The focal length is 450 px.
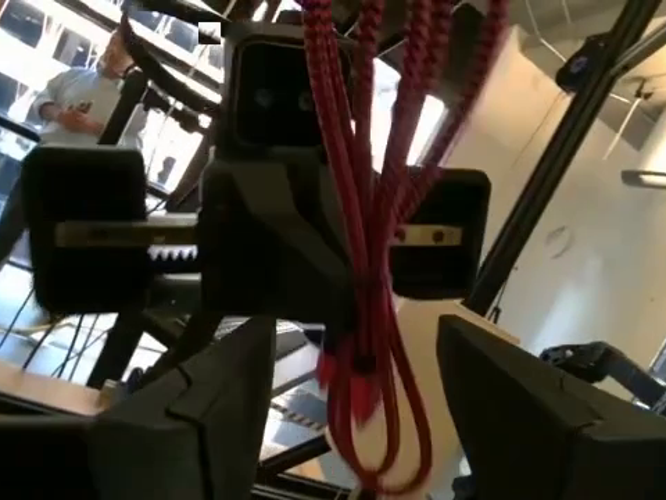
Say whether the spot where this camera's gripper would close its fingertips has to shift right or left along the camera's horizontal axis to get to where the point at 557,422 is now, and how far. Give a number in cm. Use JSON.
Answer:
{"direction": "right", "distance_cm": 2.5}

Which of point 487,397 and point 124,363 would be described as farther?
point 124,363

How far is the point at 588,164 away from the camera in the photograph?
3.098m

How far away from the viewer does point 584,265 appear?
3.073m

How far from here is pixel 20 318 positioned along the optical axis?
2326mm

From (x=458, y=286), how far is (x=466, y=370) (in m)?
0.132

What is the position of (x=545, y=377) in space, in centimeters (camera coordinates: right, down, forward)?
(3.4, 2.1, 7.3)

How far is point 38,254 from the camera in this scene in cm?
15.5

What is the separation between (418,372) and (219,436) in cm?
52.3

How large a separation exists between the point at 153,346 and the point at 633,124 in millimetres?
3338

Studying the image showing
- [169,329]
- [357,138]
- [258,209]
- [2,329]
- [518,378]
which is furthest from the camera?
[2,329]

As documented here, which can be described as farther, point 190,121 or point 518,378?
point 190,121

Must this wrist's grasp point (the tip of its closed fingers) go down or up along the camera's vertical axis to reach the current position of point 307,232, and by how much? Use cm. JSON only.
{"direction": "up", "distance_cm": 2.5}

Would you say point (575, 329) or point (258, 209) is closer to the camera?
point (258, 209)

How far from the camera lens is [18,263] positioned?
2.818 m

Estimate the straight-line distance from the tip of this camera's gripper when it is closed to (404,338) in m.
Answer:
0.480

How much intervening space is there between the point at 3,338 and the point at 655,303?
3.747 m

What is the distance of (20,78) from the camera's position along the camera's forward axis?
2761mm

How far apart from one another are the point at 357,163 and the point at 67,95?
9.049 feet

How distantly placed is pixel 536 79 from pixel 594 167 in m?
0.707

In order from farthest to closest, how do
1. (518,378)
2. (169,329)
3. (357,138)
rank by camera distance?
1. (169,329)
2. (357,138)
3. (518,378)

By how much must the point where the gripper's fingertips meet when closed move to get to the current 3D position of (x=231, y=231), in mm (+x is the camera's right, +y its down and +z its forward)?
(-42, -27, 52)

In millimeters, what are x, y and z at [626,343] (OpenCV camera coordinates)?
(1879, 602, 2936)

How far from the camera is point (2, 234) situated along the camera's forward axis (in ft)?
8.011

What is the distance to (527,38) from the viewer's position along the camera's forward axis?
9.621 ft

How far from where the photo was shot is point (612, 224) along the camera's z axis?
3.027 m

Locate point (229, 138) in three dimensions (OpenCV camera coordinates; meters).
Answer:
(-0.044, -0.047, 0.188)
